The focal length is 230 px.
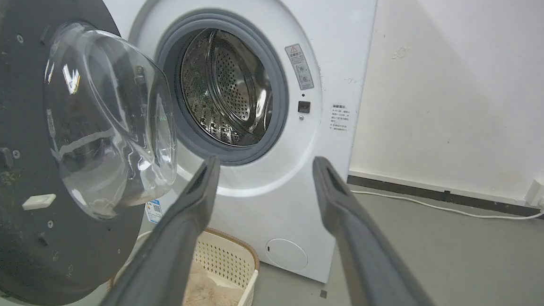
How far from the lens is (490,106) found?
0.781 meters

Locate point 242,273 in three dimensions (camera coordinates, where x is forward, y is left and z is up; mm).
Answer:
(592, 76, -306)

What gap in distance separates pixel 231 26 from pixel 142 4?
8.17 inches

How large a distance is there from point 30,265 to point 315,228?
479mm

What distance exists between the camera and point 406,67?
816 millimetres

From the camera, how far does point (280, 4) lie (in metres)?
0.380

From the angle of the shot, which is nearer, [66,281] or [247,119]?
[66,281]

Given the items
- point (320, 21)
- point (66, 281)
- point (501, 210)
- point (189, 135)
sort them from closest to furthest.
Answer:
point (66, 281), point (320, 21), point (189, 135), point (501, 210)

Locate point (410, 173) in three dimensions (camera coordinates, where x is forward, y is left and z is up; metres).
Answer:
(0.968, -0.557, -0.082)

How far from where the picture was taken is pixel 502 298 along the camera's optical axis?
607 millimetres

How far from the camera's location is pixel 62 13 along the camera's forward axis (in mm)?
243

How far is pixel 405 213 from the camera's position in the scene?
91.3cm

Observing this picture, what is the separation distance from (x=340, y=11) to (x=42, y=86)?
38.5 centimetres

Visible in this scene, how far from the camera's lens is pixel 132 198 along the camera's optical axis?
0.314m

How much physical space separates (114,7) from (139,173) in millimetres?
422

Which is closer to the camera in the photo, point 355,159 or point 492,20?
point 492,20

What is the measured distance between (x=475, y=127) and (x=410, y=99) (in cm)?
23.5

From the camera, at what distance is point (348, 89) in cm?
39.1

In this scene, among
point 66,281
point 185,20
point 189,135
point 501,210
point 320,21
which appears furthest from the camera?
point 501,210

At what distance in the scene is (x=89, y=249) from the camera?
0.852ft

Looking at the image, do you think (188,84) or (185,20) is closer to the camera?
(185,20)

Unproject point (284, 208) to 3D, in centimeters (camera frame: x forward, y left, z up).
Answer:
(54.8, -2.9, -12.8)
